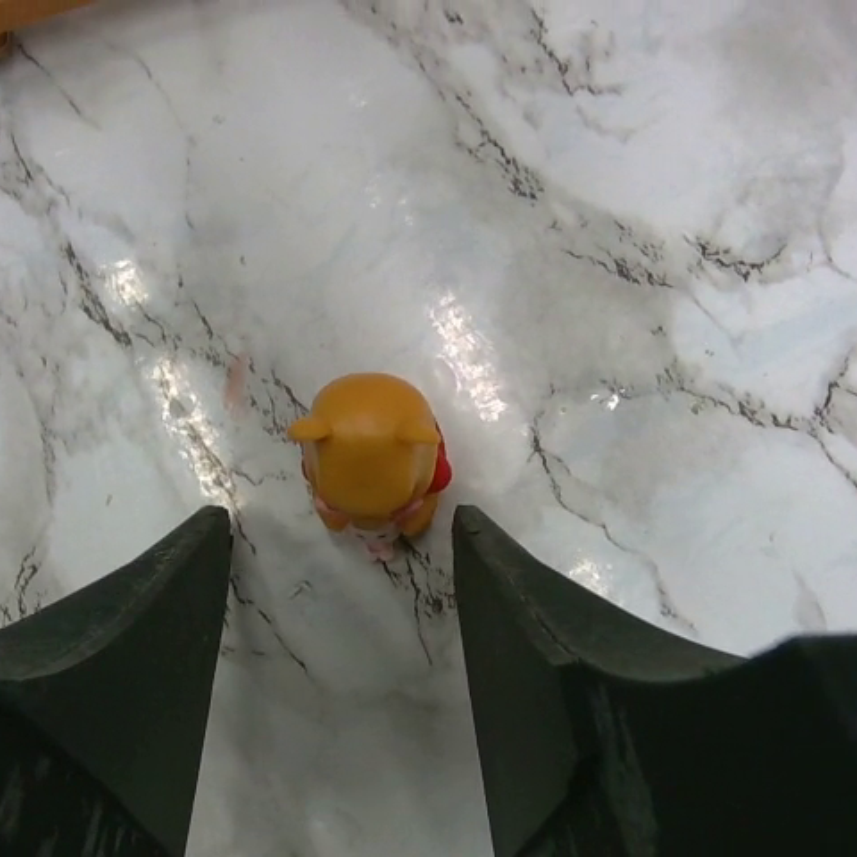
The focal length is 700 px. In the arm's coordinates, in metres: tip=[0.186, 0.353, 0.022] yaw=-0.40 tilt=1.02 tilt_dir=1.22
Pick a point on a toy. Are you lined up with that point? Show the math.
Toy: pixel (375, 468)
Spot straight below the gripper: (338, 524)
Error right in the image: about 0.010 m
Error up in the image: about 0.009 m
Image right, in the arm's axes = (cos(yaw), sin(yaw)) = (cos(-0.40), sin(-0.40)) = (0.921, -0.389)
Image up, in the arm's axes = (-sin(yaw), cos(yaw)) = (0.389, 0.921)
Move = error right * image right + error up * image up = 0.010 * (0.921, -0.389) + 0.009 * (0.389, 0.921) = (0.013, 0.004) m
New position = tip + move = (0.186, 0.353) + (0.013, 0.004) = (0.199, 0.357) m
Length of the move = sqrt(0.013^2 + 0.004^2) = 0.014 m
Lined up (within 0.02 m)? 0.014 < 0.02, so yes
